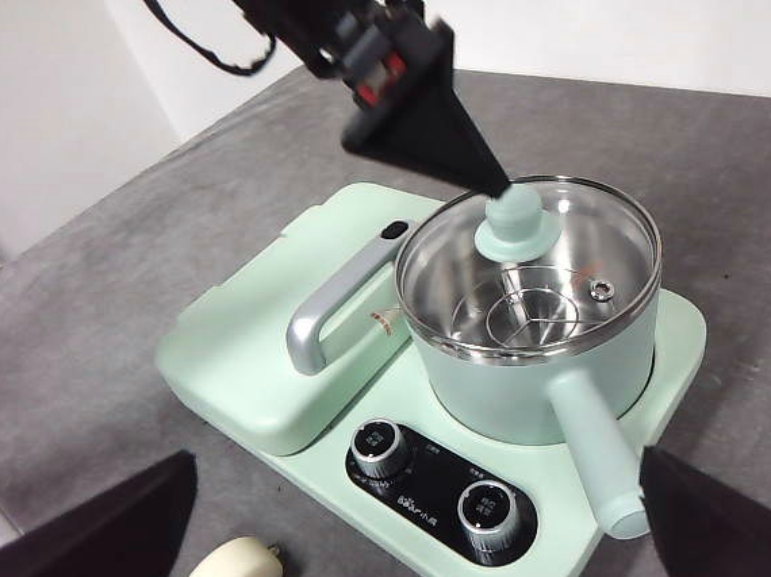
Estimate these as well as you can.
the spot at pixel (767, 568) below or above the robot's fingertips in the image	Below.
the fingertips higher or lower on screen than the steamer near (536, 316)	Lower.
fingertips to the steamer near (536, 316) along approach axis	10 in.
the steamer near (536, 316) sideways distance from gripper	Right 3 in.
